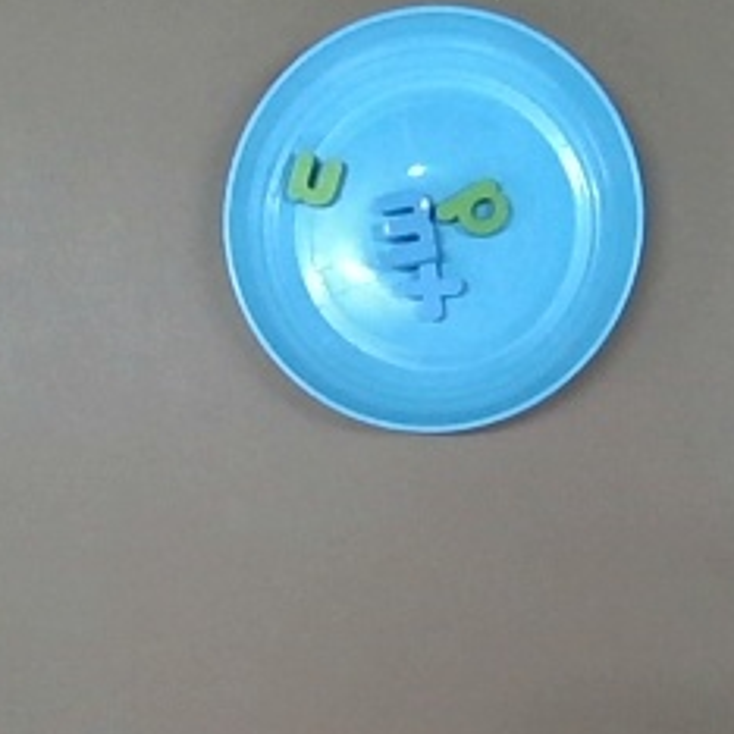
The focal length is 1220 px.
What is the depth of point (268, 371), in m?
0.618
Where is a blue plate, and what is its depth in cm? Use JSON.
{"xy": [437, 186], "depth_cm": 59.5}
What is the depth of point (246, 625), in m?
0.634
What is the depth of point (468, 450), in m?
0.615
